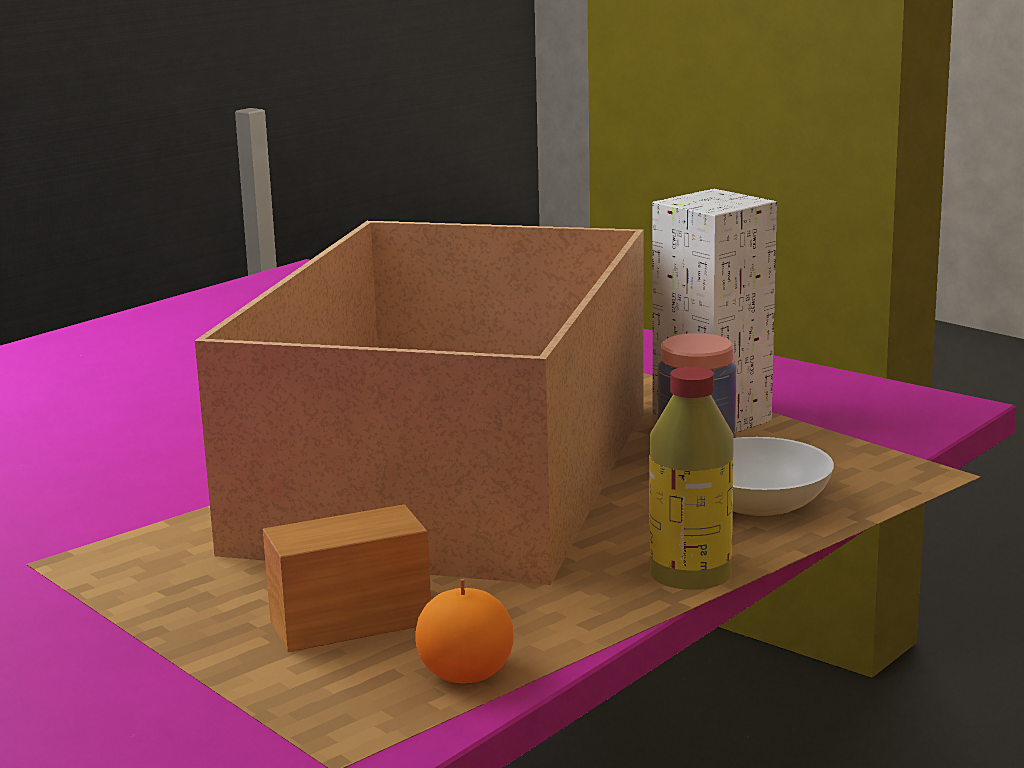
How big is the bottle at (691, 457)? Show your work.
Actual span ≈ 15.8 cm
Edge pixels: (691, 367), (691, 589)
Span in pixels = 589 - 367 = 222 px
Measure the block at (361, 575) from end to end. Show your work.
Actual span ≈ 10.9 cm
Edge pixels: (268, 591), (428, 564)
Span in pixels = sqrt((428 - 268)^2 + (591 - 564)^2) = 162 px
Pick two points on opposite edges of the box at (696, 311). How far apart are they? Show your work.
Actual span ≈ 10.6 cm
Edge pixels: (652, 311), (773, 311)
Span in pixels = 773 - 652 = 121 px
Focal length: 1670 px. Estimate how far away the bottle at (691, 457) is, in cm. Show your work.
Distance = focal length * actual span / span in pixels = 1670 * 15.8 / 222 = 118.9 cm
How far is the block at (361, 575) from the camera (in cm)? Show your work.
Distance = focal length * actual span / span in pixels = 1670 * 10.9 / 162 = 112.4 cm
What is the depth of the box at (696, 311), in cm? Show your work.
Distance = focal length * actual span / span in pixels = 1670 * 10.6 / 121 = 146.3 cm
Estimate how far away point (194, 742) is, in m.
1.003
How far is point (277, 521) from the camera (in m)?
1.234
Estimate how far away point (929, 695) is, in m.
2.623
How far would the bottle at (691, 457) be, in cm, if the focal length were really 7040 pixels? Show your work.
Distance = focal length * actual span / span in pixels = 7040 * 15.8 / 222 = 501.0 cm
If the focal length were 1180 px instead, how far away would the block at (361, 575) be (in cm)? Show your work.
Distance = focal length * actual span / span in pixels = 1180 * 10.9 / 162 = 79.4 cm
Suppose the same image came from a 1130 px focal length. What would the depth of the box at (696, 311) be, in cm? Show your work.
Distance = focal length * actual span / span in pixels = 1130 * 10.6 / 121 = 99.0 cm
